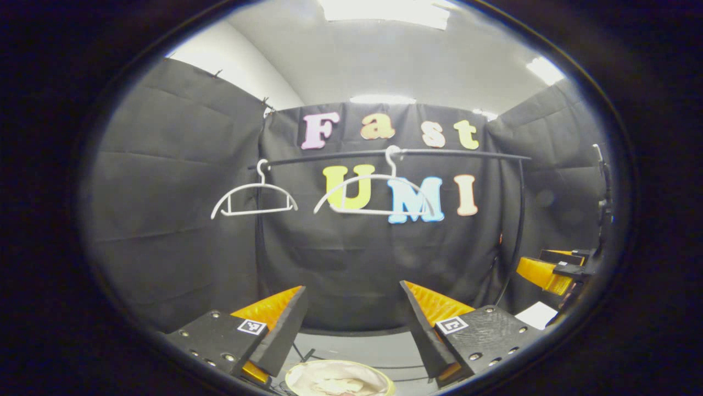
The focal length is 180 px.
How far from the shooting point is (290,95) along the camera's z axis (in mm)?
2026

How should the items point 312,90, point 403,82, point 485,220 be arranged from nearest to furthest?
point 485,220
point 403,82
point 312,90

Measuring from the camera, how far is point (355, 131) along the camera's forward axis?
1.127 metres

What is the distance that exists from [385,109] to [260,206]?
1199mm

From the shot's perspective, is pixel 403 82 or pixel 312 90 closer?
pixel 403 82

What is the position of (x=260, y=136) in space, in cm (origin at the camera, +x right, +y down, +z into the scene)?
(-70.2, -56.1, 113.9)

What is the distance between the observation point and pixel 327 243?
1.037 meters

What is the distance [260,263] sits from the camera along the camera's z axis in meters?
1.039

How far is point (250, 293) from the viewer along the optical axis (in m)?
0.863

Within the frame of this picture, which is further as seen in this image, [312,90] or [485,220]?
[312,90]

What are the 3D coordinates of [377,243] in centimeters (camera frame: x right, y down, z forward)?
(15.4, 29.6, 102.5)

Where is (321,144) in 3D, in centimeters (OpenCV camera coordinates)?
(-21.0, -43.6, 113.6)

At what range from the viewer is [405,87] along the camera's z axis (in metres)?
2.034

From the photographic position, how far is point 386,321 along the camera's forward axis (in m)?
1.005

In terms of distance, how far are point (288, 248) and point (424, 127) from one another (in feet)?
4.349

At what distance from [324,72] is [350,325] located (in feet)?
10.572

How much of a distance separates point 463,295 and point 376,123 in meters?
1.667

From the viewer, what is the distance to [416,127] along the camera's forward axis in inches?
42.93

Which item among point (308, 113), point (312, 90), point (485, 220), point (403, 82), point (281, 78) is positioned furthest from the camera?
point (312, 90)

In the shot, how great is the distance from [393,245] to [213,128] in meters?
1.394

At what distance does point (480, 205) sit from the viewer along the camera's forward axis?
102.1 cm

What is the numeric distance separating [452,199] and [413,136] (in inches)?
21.89

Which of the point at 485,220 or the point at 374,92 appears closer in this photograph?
the point at 485,220
